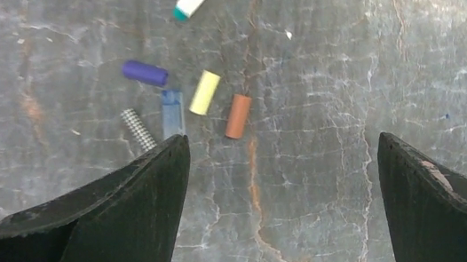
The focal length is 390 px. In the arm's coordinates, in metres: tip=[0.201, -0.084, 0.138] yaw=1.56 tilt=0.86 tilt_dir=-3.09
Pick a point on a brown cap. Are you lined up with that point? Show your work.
Brown cap: pixel (241, 102)
Going straight down, the gripper lands at: (297, 116)
Error right in the image ≈ -0.039 m
Error up in the image ≈ 0.010 m
Image right, in the arm's axes = (cos(yaw), sin(yaw)) = (cos(1.56), sin(1.56)) = (0.011, 1.000)
Image up, in the arm's axes = (-sin(yaw), cos(yaw)) = (-1.000, 0.011)
Move = error right × image right + error up × image up = -0.039 × (0.011, 1.000) + 0.010 × (-1.000, 0.011) = (-0.010, -0.039) m
New position = tip + move = (0.201, -0.084) + (-0.010, -0.039) = (0.191, -0.123) m
Length of the move = √((-0.010)² + (-0.039)²) = 0.040 m
Lined up (within 0.02 m)? 0.040 ≥ 0.02, so no
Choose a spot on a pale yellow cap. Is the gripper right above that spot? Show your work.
Pale yellow cap: pixel (209, 80)
Going straight down, the gripper lands at: (297, 116)
Error right in the image ≈ -0.062 m
Error up in the image ≈ 0.026 m
Image right, in the arm's axes = (cos(yaw), sin(yaw)) = (cos(1.56), sin(1.56)) = (0.011, 1.000)
Image up, in the arm's axes = (-sin(yaw), cos(yaw)) = (-1.000, 0.011)
Move = error right × image right + error up × image up = -0.062 × (0.011, 1.000) + 0.026 × (-1.000, 0.011) = (-0.027, -0.062) m
New position = tip + move = (0.201, -0.084) + (-0.027, -0.062) = (0.174, -0.146) m
Length of the move = √((-0.027)² + (-0.062)²) = 0.068 m
Lined up (within 0.02 m)? 0.068 ≥ 0.02, so no
